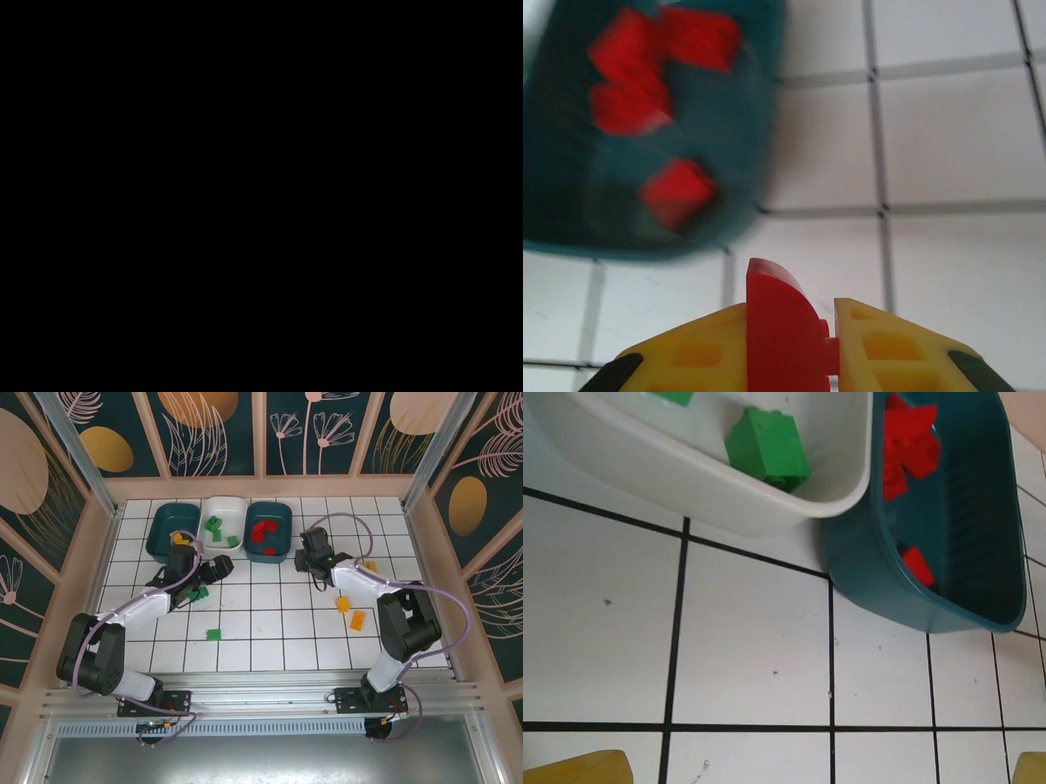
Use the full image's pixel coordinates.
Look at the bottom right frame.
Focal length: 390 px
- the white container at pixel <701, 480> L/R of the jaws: Left
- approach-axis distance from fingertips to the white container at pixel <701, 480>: 0.107m
